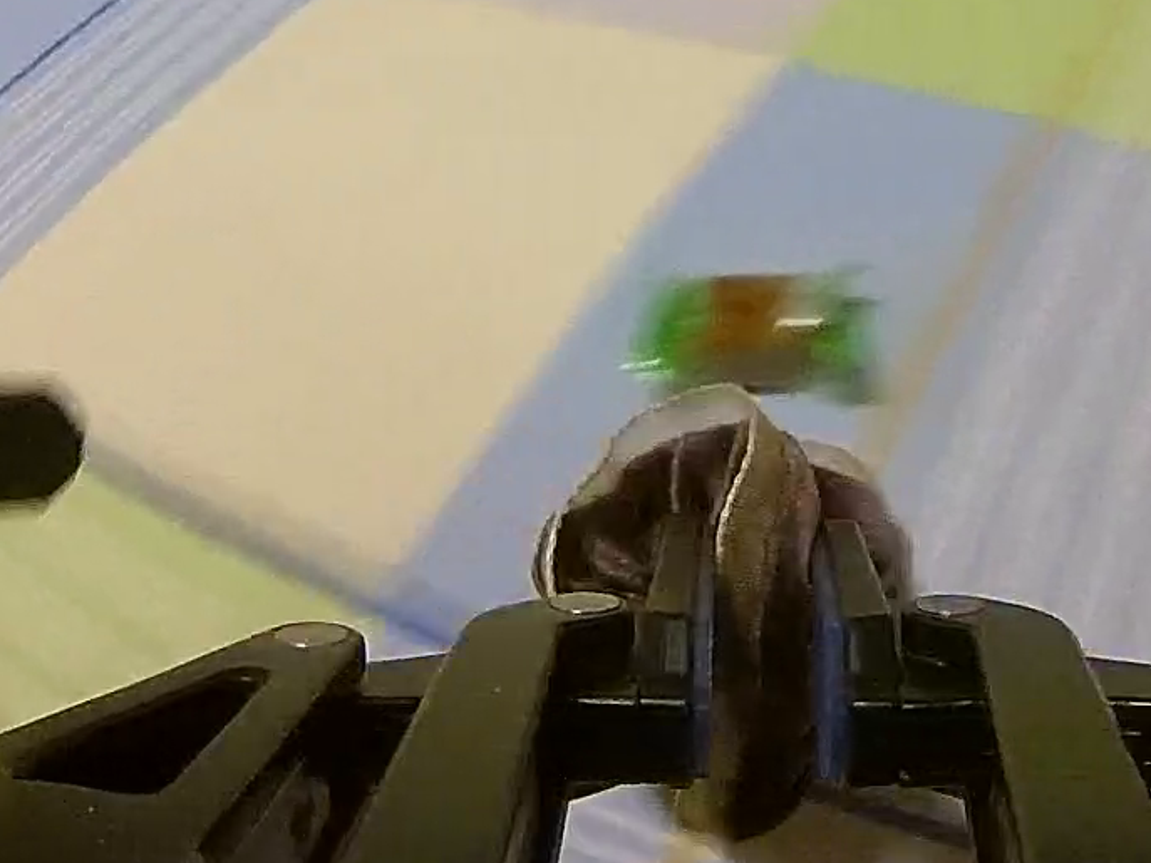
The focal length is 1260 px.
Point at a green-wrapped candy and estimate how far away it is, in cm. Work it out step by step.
Pixel: (758, 335)
Edge pixels: (635, 339), (872, 339)
Size in the image = 872 − 635 = 237 px
Actual size ≈ 4.6 cm
Distance from the camera = focal length × actual size / size in the image = 1260 × 4.6 / 237 = 24.5 cm
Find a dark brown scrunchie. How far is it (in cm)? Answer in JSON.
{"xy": [738, 550], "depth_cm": 12.8}
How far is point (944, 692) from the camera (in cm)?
9.2
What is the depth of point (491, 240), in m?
0.283
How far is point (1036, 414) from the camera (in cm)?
24.0
